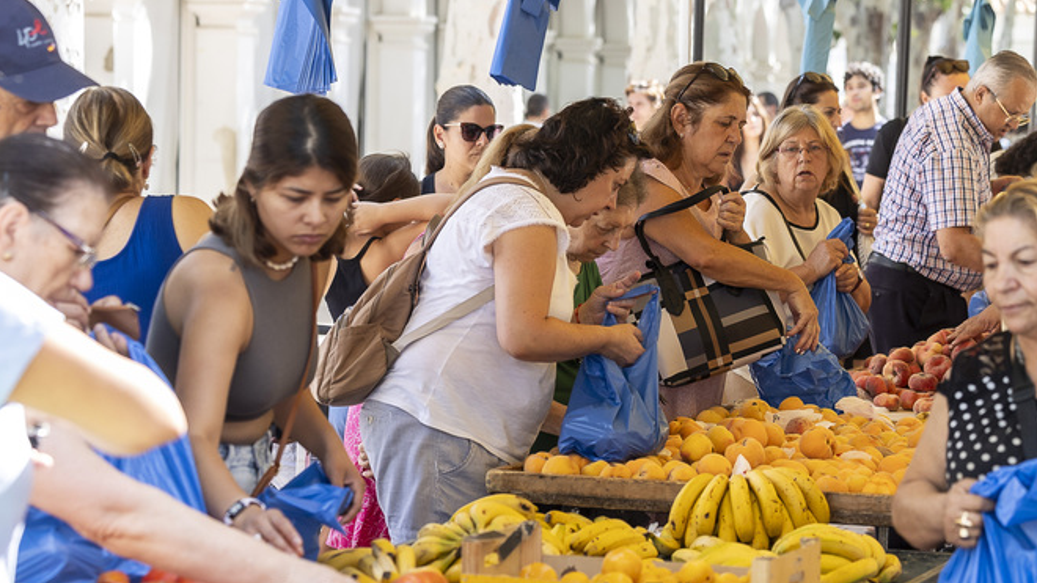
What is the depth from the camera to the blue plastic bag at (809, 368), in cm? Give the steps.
Edge pixels: (751, 373), (849, 373)
Physical span parallel to the image plane ≈ 33.9 cm
Apparent span = 849 - 751 = 98 px
Focal length ≈ 1620 px
Distance = focal length · physical span / apparent span = 1620 · 33.9 / 98 = 560.4 cm
